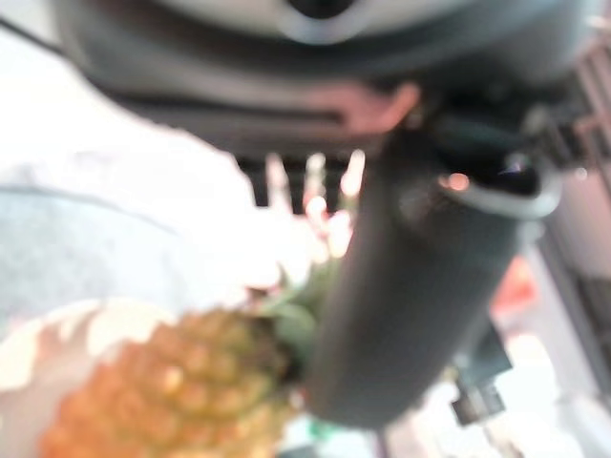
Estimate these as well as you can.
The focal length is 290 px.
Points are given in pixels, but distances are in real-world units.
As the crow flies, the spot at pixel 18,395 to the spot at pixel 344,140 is 0.182 m.
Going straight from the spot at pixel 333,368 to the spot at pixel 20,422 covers 0.142 m.
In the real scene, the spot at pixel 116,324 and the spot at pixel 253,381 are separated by 0.103 m, point to point.
